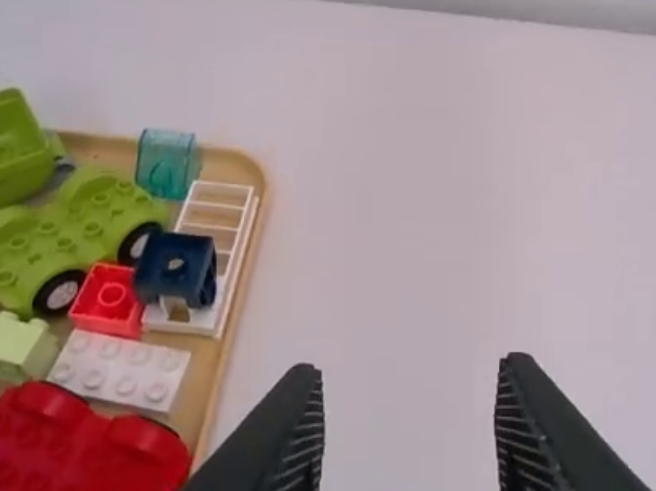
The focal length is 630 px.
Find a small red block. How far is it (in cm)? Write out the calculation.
Pixel: (107, 297)
Edges: (103, 332), (115, 266)
Size in the image = √((115 - 103)² + (332 - 266)²) = 67 px
True size ≈ 3.4 cm
Distance from the camera = focal length × true size / size in the image = 630 × 3.4 / 67 = 32.0 cm
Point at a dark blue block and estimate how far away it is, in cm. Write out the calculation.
Pixel: (178, 270)
Edges: (135, 265), (215, 273)
Size in the image = √((215 - 135)² + (273 - 265)²) = 80 px
True size ≈ 3.8 cm
Distance from the camera = focal length × true size / size in the image = 630 × 3.8 / 80 = 29.9 cm
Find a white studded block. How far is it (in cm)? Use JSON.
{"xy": [123, 370], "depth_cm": 31.1}
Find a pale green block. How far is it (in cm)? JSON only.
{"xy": [13, 343], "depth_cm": 29.5}
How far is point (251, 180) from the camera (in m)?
0.405
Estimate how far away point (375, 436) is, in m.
0.314
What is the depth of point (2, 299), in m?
0.310
